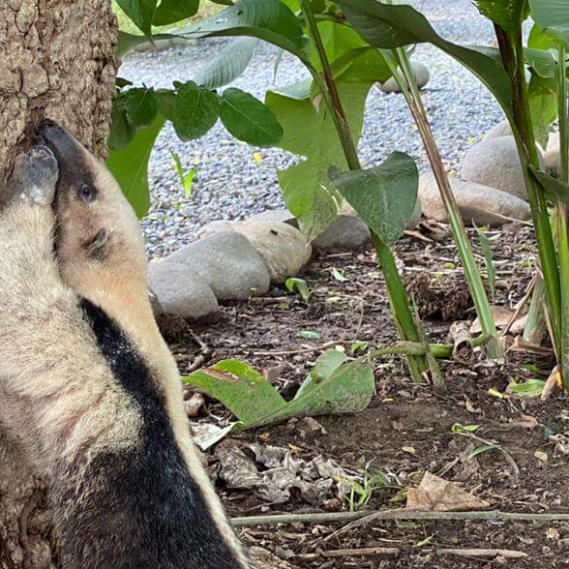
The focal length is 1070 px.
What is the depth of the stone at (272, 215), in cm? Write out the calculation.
Edge pixels: (244, 218), (295, 222)
Actual size ≈ 30.5 cm
Size in pixels = √((295 - 244)² + (222 - 218)²) = 51 px
Distance from the camera = focal length · actual size / size in pixels = 1070 · 30.5 / 51 = 639.9 cm
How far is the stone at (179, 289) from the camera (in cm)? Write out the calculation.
Edge pixels: (151, 298), (217, 298)
Actual size ≈ 31.6 cm
Size in pixels = 217 - 151 = 66 px
Distance from the camera = focal length · actual size / size in pixels = 1070 · 31.6 / 66 = 512.3 cm
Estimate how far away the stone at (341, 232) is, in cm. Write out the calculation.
Edge pixels: (311, 243), (370, 236)
Actual size ≈ 34.6 cm
Size in pixels = √((370 - 311)² + (243 - 236)²) = 59 px
Distance from the camera = focal length · actual size / size in pixels = 1070 · 34.6 / 59 = 627.5 cm
